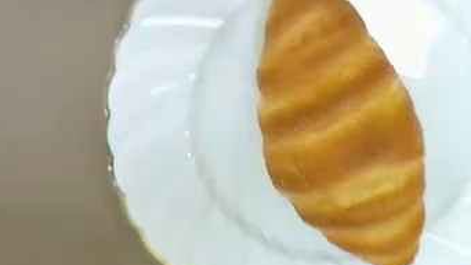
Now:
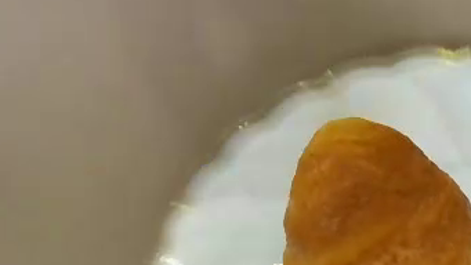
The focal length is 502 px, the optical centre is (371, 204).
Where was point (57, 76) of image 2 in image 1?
out of view
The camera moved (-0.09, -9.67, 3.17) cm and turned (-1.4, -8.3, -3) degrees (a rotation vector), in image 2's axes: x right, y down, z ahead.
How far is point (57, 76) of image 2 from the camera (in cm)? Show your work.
Same point in image 1: out of view, so can't triangulate
Depth by eye ~ 14.1 cm
